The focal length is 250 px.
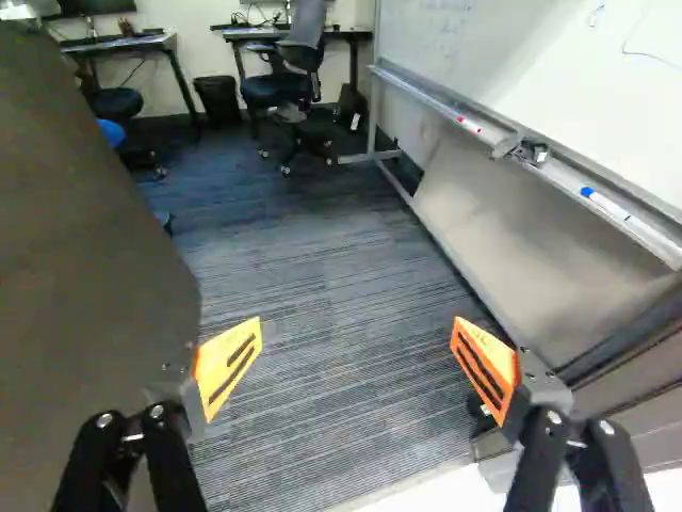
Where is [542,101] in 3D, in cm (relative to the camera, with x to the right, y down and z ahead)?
(52.7, -44.8, 68.5)

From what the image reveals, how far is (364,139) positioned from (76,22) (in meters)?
2.543

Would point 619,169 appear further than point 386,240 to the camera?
No

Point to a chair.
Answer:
(301, 53)

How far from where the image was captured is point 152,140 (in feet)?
7.613

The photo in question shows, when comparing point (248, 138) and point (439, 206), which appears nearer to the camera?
point (439, 206)

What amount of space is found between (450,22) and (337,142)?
154.3 cm

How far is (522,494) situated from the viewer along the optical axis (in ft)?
0.249

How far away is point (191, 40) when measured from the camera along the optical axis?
221.1 cm

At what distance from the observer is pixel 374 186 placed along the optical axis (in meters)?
1.867

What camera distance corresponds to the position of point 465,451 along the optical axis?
0.812m

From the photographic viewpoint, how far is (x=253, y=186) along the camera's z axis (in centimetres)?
184.4

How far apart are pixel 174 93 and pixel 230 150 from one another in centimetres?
98.2

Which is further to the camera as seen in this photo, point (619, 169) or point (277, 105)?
point (277, 105)

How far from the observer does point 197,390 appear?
0.117 m

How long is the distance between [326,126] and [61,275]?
261.3cm

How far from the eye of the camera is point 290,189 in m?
1.821

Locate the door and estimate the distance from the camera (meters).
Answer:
(86, 268), 0.538 meters

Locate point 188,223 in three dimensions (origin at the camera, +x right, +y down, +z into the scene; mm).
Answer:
(-986, -255, 1540)

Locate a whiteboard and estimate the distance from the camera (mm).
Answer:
(598, 75), 553 mm
